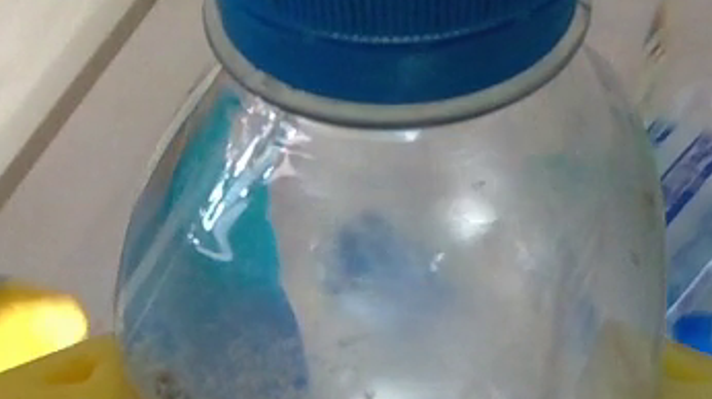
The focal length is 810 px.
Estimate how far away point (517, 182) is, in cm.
6.7
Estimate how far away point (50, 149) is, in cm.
70.7
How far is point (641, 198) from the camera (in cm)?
7.5
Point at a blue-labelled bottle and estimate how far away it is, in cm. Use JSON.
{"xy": [392, 274], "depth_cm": 6.6}
